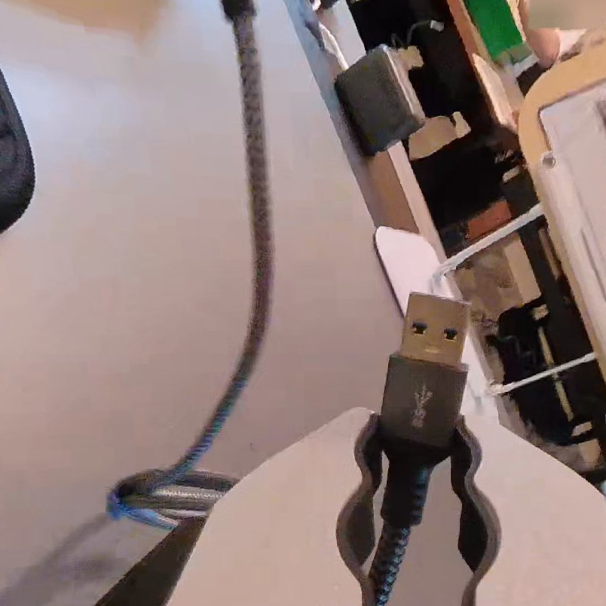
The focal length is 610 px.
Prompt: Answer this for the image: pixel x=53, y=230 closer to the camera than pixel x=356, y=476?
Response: Nope

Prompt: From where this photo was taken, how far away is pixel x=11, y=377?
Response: Depth: 9.2 inches.

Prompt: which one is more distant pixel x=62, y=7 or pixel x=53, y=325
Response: It's pixel x=62, y=7.

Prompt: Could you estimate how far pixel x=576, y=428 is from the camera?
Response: Somewhere near 85.7 inches.

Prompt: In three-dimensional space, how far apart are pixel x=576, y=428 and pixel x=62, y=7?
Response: It's about 88.5 inches.

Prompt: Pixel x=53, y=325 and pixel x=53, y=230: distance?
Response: About 1.8 inches apart.

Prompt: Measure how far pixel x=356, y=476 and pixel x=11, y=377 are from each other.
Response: About 6.8 inches.

